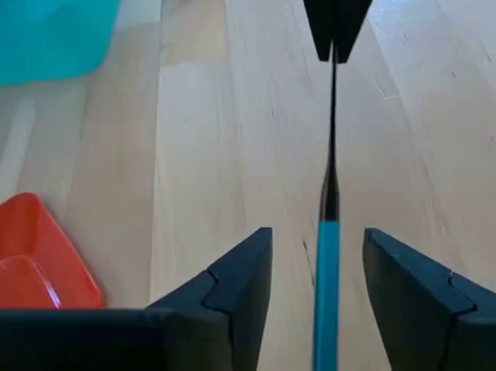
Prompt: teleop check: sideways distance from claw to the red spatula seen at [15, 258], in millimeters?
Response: 138 to the left

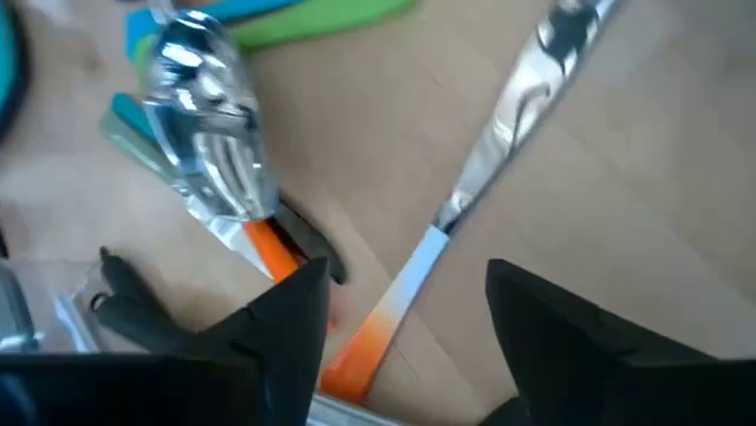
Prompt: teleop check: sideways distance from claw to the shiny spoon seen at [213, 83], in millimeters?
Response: 89 to the left

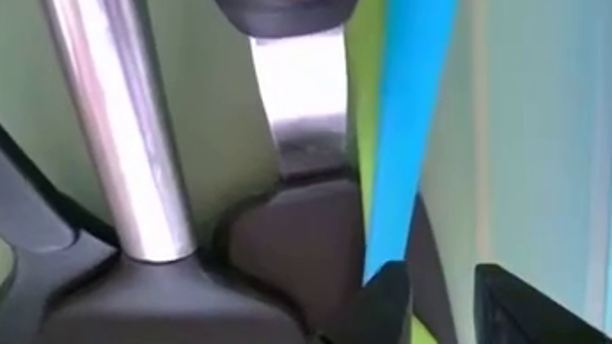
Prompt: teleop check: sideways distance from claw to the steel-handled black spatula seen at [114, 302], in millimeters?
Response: 85 to the left

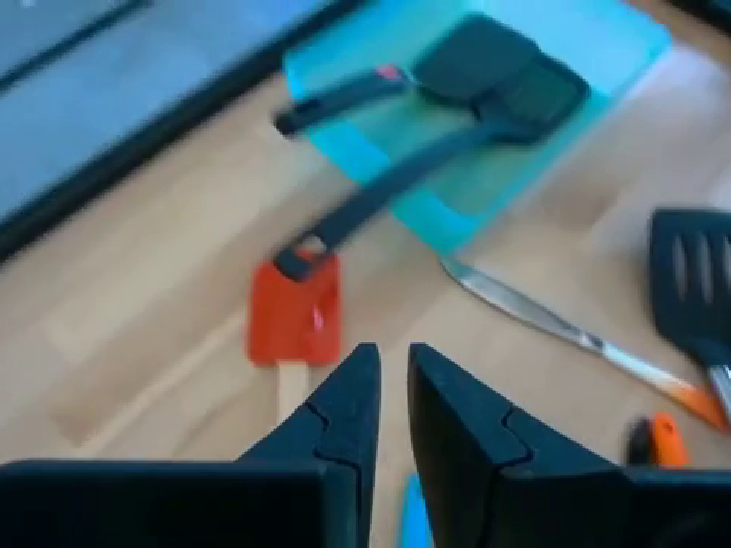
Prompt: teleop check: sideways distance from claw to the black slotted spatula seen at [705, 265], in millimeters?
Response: 248 to the right

